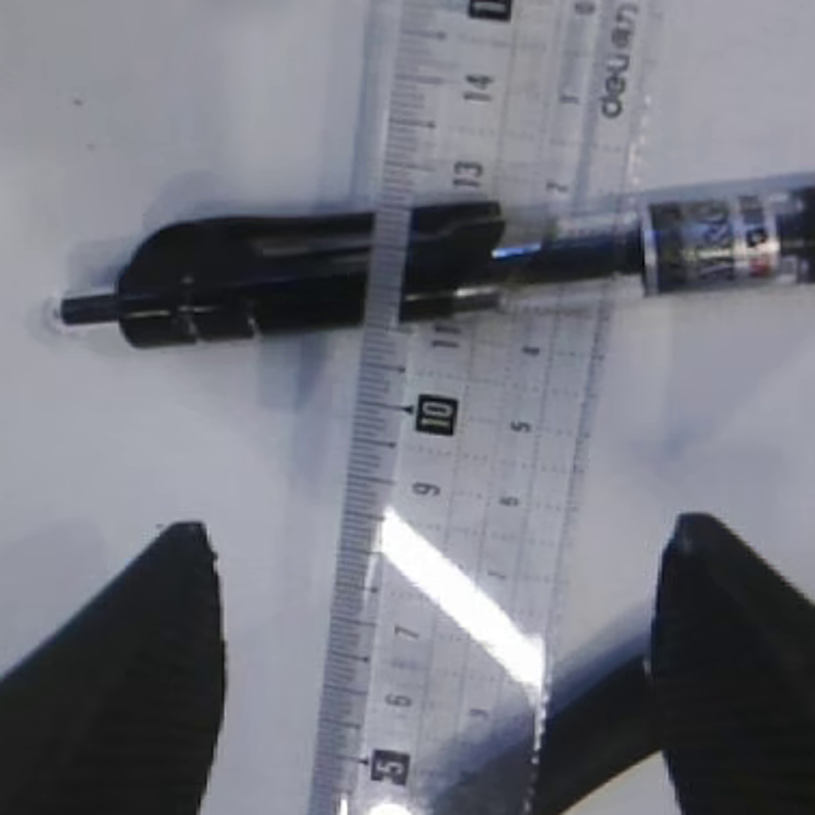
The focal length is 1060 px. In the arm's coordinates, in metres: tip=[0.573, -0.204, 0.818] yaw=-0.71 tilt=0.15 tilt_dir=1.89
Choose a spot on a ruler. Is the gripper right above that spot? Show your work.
Ruler: at (471, 412)
Spot straight below the gripper: (440, 492)
Offset right in the image ≈ 0.004 m
Offset up in the image ≈ 0.010 m
Image right, in the arm's axes = (cos(yaw), sin(yaw)) = (cos(-0.71), sin(-0.71)) = (0.758, -0.652)
Image up, in the arm's axes = (-sin(yaw), cos(yaw)) = (0.652, 0.758)
Move = offset right * image right + offset up * image up = 0.004 * (0.758, -0.652) + 0.010 * (0.652, 0.758) = (0.010, 0.005) m
Target = tip + move = (0.573, -0.204) + (0.010, 0.005) = (0.583, -0.199) m
Length of the move = sqrt(0.010^2 + 0.005^2) = 0.011 m
Lined up (within 0.02 m)? 0.011 < 0.02, so yes
